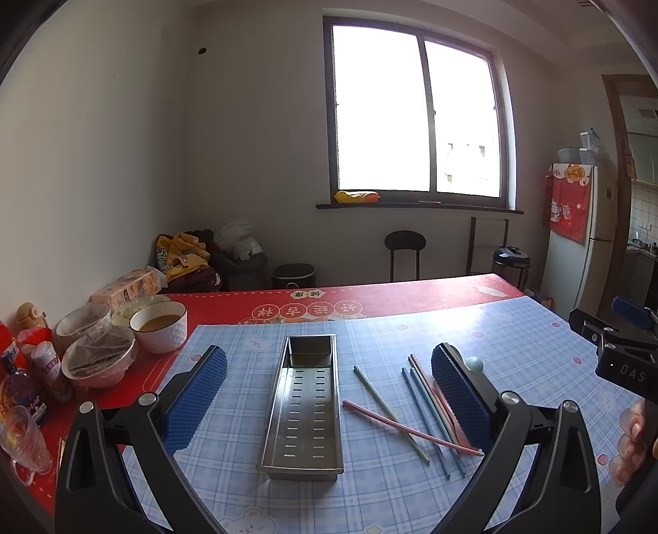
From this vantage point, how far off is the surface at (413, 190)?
about 1525 millimeters
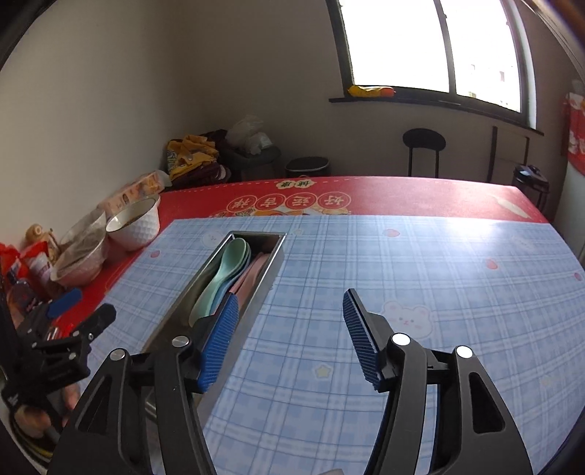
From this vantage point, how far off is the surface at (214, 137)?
about 1042 millimeters
